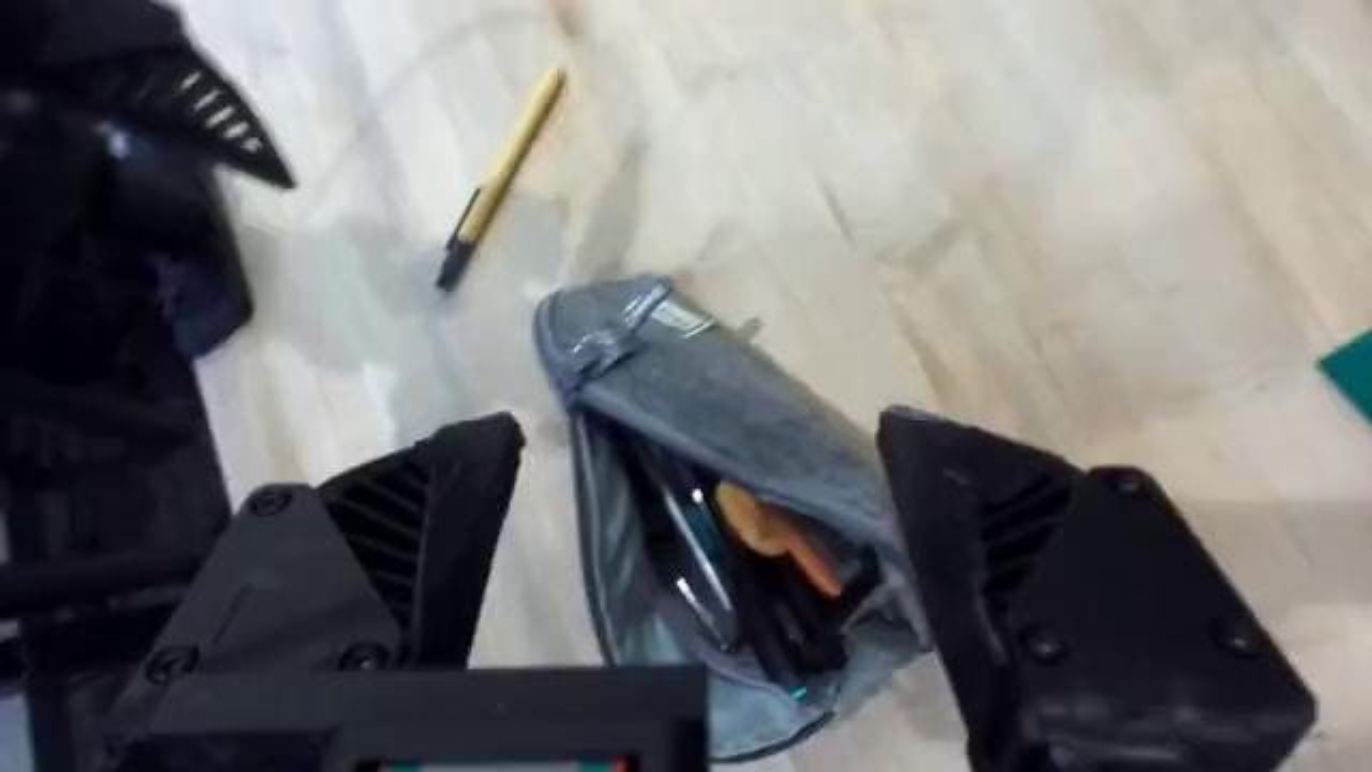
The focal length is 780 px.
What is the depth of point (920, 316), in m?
0.358
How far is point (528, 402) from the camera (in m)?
0.445
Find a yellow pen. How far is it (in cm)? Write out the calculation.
Location: (500, 176)
Edges: (438, 288), (560, 66)
Apparent size = √((560 - 438)² + (288 - 66)²) = 253 px
True size ≈ 14.8 cm
Depth = focal length · true size / apparent size = 780 · 14.8 / 253 = 45.6 cm
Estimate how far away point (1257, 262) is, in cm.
30.7
